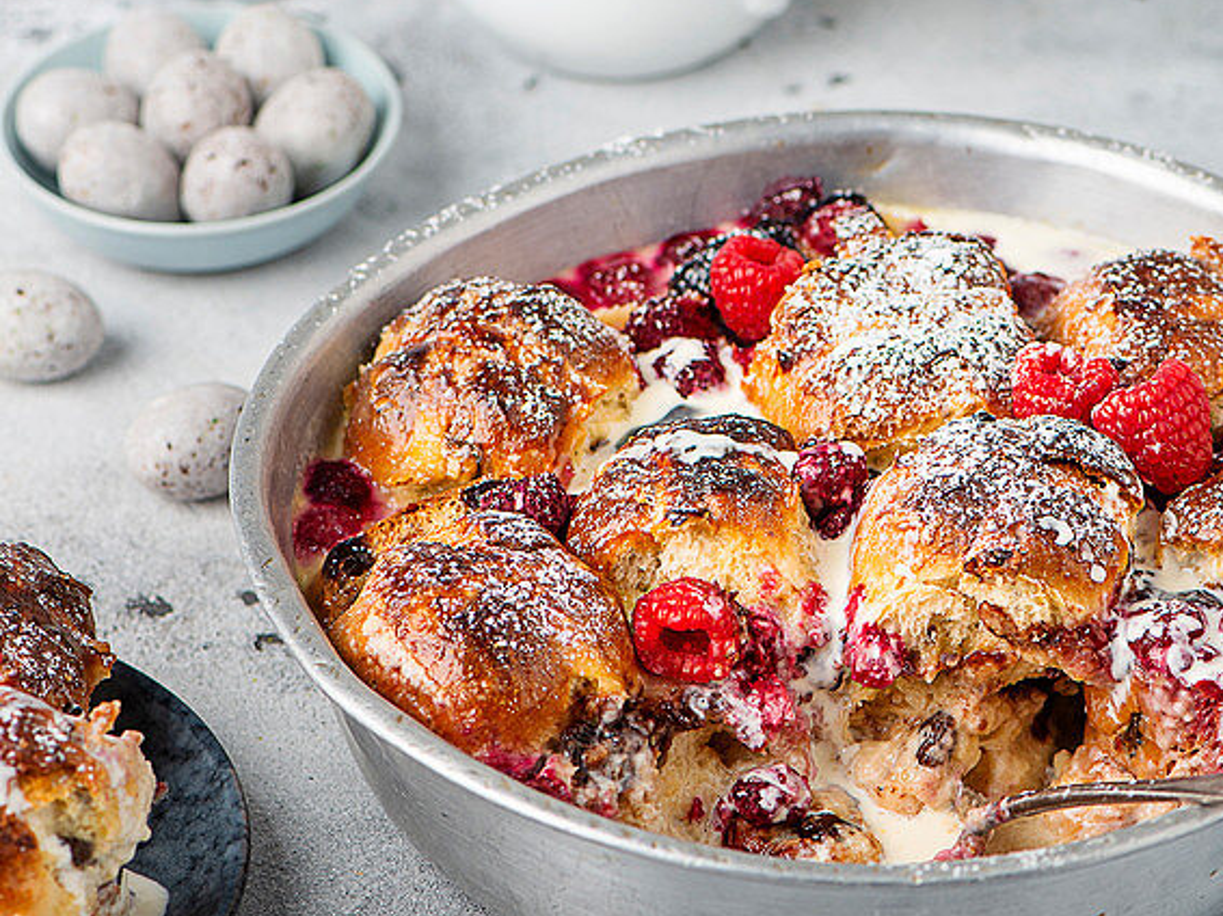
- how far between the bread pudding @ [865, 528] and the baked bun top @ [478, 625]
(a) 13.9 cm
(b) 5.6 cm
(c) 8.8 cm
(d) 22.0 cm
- c
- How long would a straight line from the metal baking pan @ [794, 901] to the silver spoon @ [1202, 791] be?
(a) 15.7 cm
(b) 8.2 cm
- b
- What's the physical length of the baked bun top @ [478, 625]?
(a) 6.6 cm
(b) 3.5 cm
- a
